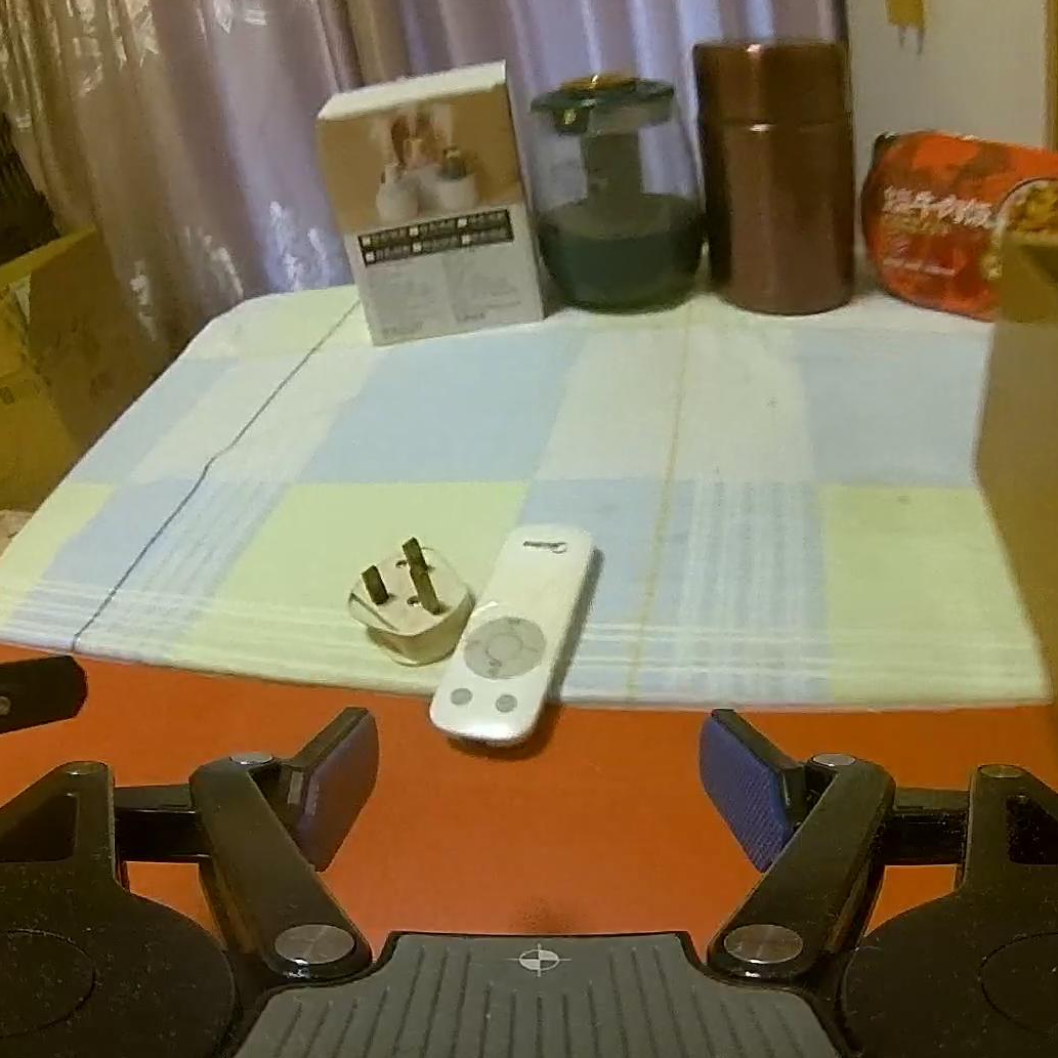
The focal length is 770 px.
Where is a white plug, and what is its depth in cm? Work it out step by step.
Position in the image: (412, 600)
Edge pixels: (374, 640), (453, 572)
Size in pixels = sqrt((453 - 374)**2 + (640 - 572)**2) = 104 px
Actual size ~ 4.4 cm
Distance = focal length * actual size / size in pixels = 770 * 4.4 / 104 = 32.6 cm
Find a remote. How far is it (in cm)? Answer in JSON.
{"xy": [508, 656], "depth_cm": 29.3}
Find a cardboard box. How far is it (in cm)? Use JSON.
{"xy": [423, 170], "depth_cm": 47.3}
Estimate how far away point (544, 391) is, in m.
0.471
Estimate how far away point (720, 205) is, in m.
0.489
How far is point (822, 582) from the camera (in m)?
0.314
